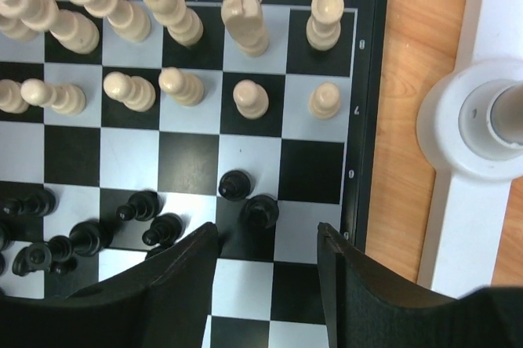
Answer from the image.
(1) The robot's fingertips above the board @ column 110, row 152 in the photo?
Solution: no
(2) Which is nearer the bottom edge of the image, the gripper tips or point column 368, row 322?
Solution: point column 368, row 322
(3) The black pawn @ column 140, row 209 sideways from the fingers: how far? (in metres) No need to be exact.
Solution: 0.06 m to the left
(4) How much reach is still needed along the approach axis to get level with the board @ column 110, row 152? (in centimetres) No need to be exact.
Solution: 5 cm
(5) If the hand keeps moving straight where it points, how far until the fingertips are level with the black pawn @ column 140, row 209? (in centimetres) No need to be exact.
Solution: 2 cm
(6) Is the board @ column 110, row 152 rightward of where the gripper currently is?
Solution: no
